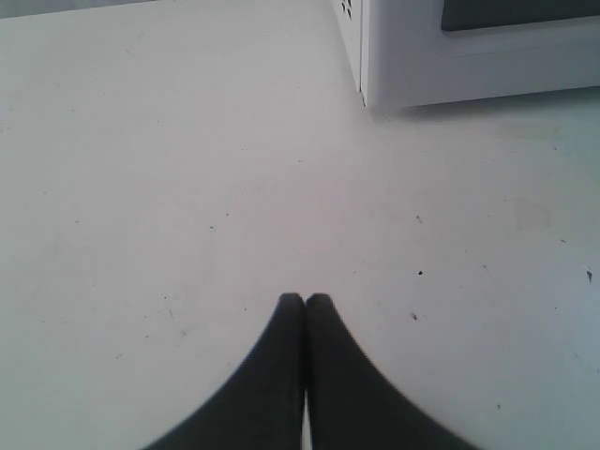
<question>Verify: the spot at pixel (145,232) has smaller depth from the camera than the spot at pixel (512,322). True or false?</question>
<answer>False</answer>
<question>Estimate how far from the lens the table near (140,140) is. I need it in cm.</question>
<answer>Around 43.5 cm</answer>
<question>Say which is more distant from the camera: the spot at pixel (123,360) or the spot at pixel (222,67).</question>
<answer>The spot at pixel (222,67)</answer>
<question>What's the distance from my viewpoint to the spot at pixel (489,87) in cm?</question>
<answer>Around 41.5 cm</answer>
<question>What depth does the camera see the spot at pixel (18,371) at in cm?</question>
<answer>Around 26.4 cm</answer>
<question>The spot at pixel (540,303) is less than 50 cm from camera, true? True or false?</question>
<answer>True</answer>
